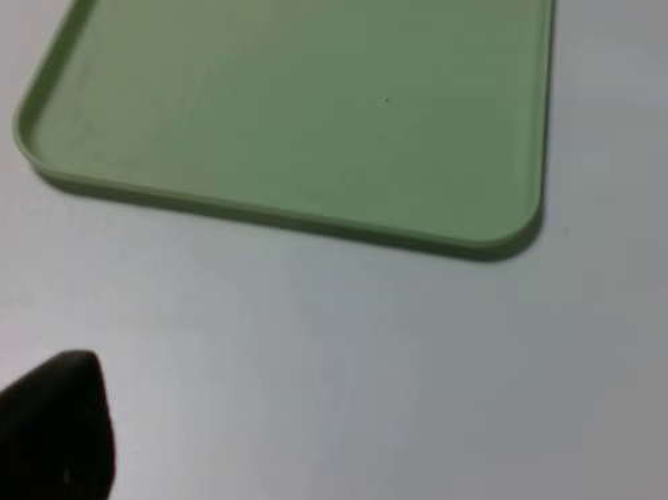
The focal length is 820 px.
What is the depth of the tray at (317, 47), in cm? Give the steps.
Real size ≈ 27.1 cm
Edge pixels: (57, 34), (549, 65)
Size in the image = sqrt((549 - 57)^2 + (65 - 34)^2) = 493 px
Distance from the camera = focal length * real size / size in the image = 820 * 27.1 / 493 = 45.1 cm
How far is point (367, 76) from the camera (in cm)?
45.6
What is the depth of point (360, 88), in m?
0.452
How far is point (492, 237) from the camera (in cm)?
40.6
